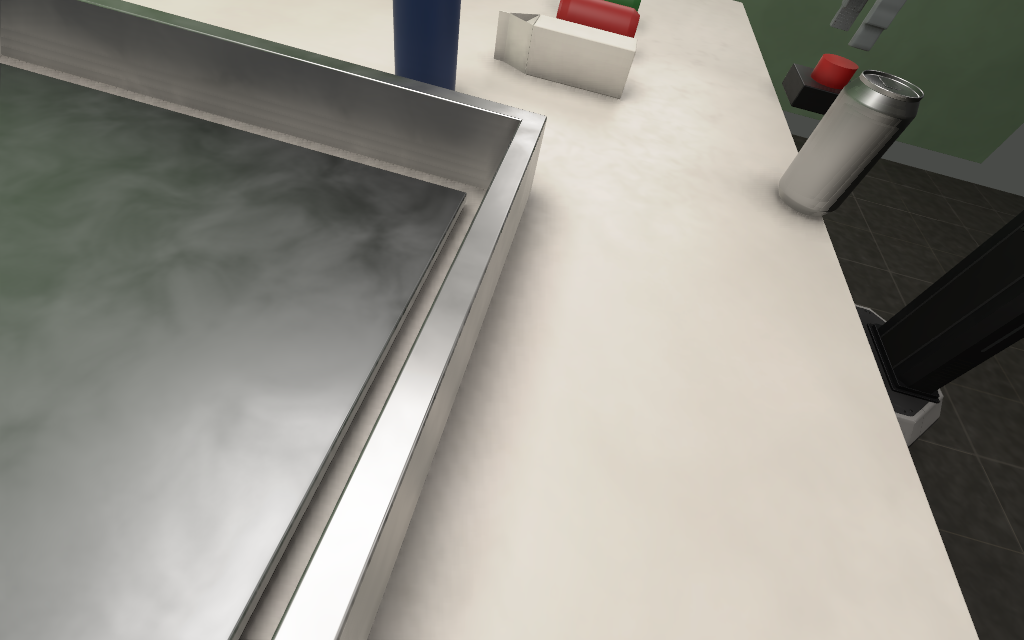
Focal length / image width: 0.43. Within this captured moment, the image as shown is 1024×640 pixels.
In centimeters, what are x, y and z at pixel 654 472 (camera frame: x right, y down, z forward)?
(8.6, 9.2, 27.8)

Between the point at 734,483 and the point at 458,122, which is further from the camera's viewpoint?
the point at 458,122

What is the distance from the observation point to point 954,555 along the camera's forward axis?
4.090 ft

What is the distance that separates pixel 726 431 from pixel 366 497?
23.7cm

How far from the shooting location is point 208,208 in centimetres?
33.9

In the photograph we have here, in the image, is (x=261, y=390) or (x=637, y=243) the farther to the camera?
(x=637, y=243)

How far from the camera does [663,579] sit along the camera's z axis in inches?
9.47

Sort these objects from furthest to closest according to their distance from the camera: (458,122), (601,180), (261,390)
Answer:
(601,180), (458,122), (261,390)

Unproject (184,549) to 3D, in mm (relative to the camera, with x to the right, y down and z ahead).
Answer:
(-144, 101, 203)

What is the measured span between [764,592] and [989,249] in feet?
4.459

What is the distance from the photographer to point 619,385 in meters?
0.315

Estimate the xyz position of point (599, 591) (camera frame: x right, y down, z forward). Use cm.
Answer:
(4.4, 13.6, 23.2)

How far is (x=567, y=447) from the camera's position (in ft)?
0.917

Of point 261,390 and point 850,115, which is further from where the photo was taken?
point 850,115

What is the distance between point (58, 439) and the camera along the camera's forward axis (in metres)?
0.223

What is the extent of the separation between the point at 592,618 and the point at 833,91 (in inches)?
30.86

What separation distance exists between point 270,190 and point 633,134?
40.5 cm

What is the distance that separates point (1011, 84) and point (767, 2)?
1517 millimetres

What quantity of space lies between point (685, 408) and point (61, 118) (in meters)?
0.539

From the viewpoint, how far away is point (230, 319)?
0.281m

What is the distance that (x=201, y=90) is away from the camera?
42.3 cm

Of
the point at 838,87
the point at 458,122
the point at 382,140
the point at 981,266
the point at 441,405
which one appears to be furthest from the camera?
the point at 981,266

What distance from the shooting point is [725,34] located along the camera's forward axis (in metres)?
0.877
